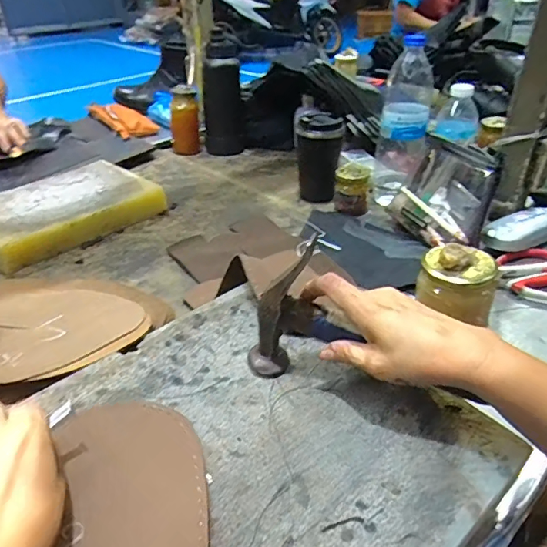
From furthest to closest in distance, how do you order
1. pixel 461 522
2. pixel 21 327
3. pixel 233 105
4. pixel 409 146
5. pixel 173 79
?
pixel 173 79, pixel 233 105, pixel 409 146, pixel 21 327, pixel 461 522

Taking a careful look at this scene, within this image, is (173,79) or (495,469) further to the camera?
(173,79)

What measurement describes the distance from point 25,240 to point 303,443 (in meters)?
0.562

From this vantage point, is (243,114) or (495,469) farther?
(243,114)

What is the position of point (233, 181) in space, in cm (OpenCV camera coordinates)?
(-8.4, -19.2, 96.9)

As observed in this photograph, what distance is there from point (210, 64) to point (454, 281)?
0.762 meters

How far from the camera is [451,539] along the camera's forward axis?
11.45 inches

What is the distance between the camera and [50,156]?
1.033 meters

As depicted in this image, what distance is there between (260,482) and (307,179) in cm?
64.0

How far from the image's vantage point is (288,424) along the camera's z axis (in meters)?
0.363

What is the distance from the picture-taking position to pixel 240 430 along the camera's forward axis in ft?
1.181

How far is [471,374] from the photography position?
309 mm

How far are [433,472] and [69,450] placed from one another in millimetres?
256

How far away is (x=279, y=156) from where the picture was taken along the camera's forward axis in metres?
1.095

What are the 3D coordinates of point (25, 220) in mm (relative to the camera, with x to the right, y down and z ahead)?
(-395, -84, 742)

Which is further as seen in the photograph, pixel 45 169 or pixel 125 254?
pixel 45 169

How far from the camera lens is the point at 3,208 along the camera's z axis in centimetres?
80.6

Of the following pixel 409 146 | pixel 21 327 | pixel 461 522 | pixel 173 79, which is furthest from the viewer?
pixel 173 79

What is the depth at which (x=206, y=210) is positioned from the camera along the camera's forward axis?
85.7 centimetres

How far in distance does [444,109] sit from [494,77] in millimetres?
591

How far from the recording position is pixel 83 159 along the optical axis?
3.374ft

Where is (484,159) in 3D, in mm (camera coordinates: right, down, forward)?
(288, -156, 635)

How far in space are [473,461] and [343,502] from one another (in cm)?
9.9
